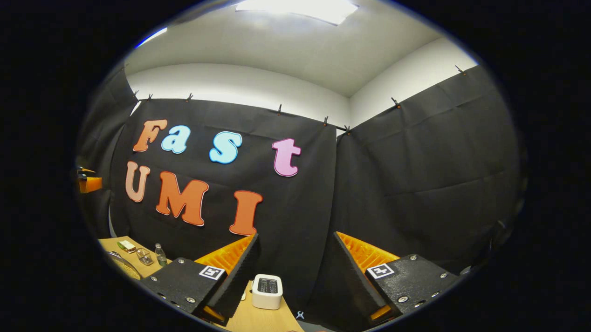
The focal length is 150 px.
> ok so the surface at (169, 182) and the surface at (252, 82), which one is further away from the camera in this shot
The surface at (252, 82)
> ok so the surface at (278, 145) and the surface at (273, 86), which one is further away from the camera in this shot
The surface at (273, 86)
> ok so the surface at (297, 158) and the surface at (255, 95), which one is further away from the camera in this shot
The surface at (255, 95)
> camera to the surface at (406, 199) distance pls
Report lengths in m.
0.538 metres
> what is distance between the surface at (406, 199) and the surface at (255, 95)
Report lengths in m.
2.008 metres
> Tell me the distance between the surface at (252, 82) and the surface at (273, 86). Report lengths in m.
0.313 metres
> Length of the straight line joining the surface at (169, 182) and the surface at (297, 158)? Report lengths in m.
0.881 metres
